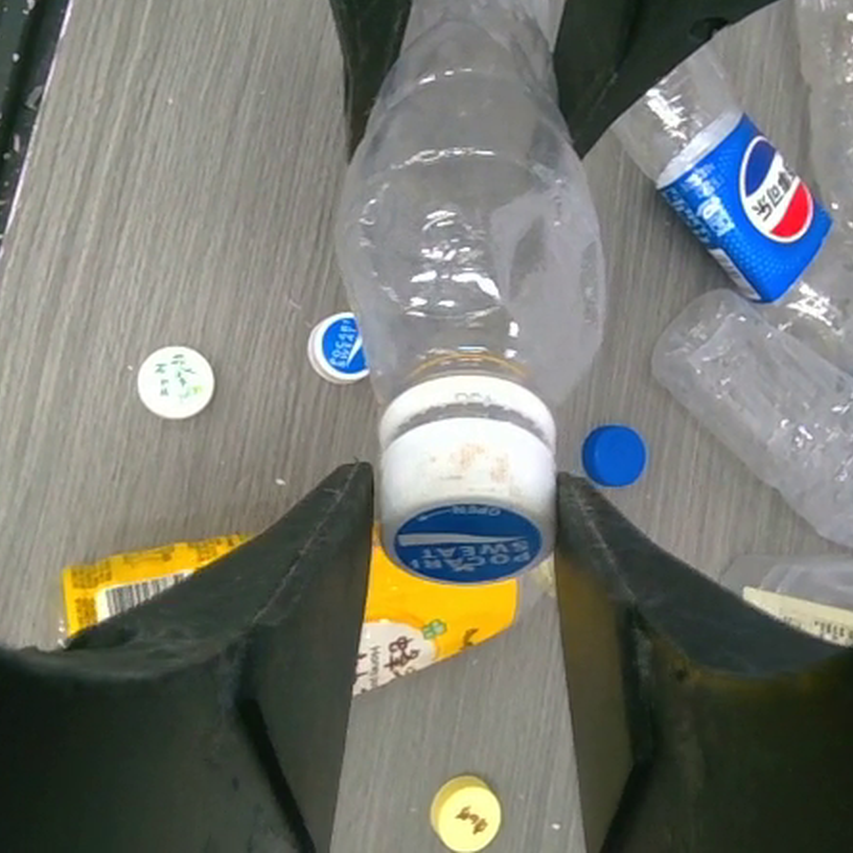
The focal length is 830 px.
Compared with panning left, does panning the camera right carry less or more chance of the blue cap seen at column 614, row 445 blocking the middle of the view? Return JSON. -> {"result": "more"}
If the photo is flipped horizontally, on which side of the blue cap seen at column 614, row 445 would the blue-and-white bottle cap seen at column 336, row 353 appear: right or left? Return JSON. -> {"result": "right"}
